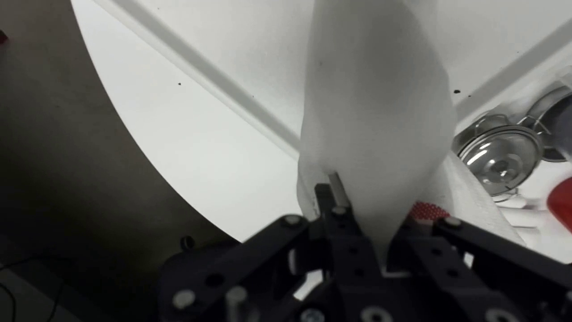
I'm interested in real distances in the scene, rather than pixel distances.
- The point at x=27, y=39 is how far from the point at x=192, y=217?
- 94.0 centimeters
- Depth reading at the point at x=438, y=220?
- 12.4 centimeters
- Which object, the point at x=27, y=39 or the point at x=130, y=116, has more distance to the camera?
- the point at x=27, y=39
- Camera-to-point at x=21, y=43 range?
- 108.7 centimeters
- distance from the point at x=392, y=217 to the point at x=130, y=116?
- 35.9 centimeters
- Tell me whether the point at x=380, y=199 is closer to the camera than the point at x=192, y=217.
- yep
